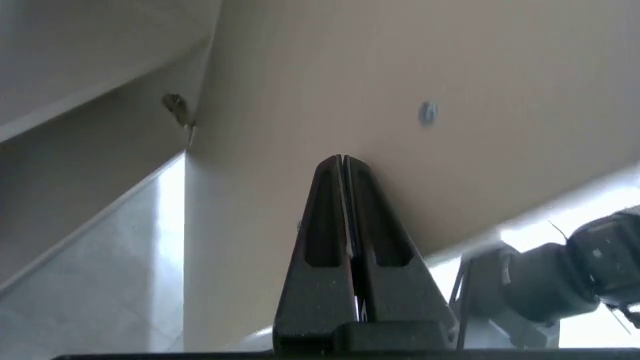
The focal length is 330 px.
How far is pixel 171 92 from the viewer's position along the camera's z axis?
20.07 inches

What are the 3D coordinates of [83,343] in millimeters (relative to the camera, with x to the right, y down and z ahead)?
(-367, 248, 506)

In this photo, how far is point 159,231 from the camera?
0.642 meters

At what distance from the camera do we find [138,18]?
388 millimetres

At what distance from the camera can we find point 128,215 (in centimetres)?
62.7

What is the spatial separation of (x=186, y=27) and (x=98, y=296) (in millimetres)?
455

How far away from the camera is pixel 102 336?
20.56 inches

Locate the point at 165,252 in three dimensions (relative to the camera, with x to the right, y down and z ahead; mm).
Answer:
(-296, 131, 631)

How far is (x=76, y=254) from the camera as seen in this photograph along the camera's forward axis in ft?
1.821

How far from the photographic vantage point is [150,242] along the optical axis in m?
0.625

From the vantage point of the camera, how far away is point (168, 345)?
571 millimetres

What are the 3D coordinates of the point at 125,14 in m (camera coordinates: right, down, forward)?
(-0.226, -0.199, 0.379)

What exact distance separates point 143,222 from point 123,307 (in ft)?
0.519

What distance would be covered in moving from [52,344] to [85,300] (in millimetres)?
69

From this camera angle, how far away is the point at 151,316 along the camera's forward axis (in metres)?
0.573
